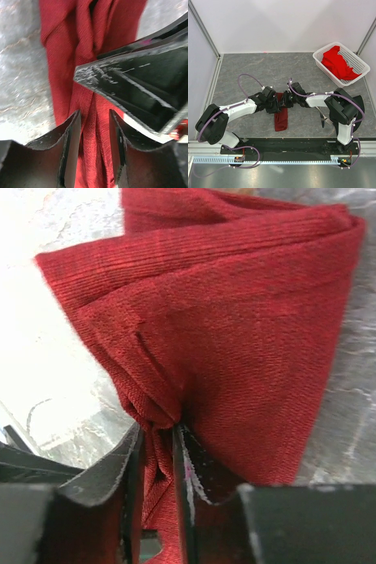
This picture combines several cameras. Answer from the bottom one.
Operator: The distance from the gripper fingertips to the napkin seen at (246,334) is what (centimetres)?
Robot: about 6.7 centimeters
